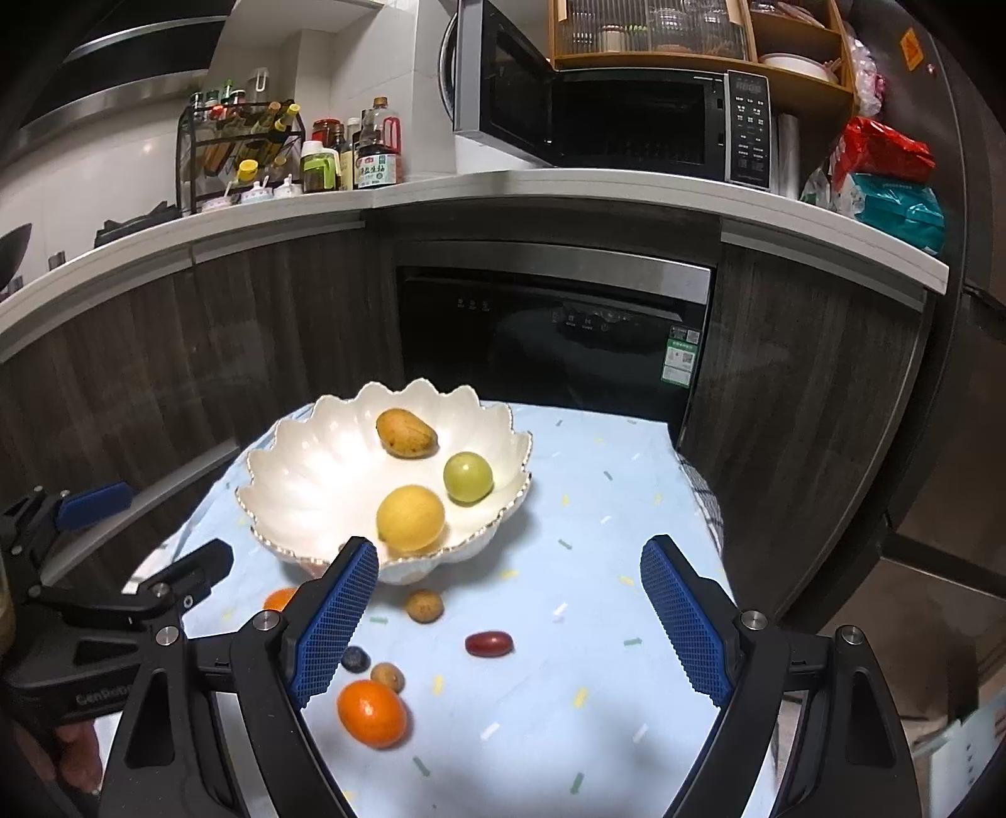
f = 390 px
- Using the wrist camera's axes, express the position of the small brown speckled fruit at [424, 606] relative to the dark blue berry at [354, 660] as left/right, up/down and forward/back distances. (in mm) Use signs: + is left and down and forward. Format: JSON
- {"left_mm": -46, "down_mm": -32, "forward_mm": 37}
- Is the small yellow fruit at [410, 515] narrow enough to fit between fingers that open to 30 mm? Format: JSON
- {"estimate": false}
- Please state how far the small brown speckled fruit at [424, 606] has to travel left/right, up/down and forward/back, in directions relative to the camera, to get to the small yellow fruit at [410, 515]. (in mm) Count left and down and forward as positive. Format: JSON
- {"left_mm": 16, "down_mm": -61, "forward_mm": 33}
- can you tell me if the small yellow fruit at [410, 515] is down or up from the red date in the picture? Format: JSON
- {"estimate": "up"}
